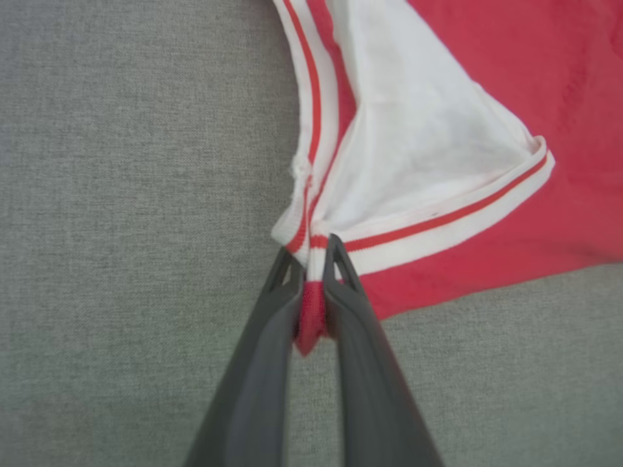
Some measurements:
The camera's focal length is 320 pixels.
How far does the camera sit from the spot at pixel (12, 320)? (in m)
0.117
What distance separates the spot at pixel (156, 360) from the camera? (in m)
0.126
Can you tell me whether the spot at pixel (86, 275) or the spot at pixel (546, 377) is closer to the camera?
spot at pixel (86, 275)
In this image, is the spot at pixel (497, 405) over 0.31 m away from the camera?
no
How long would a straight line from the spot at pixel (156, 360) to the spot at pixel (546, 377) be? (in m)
0.186
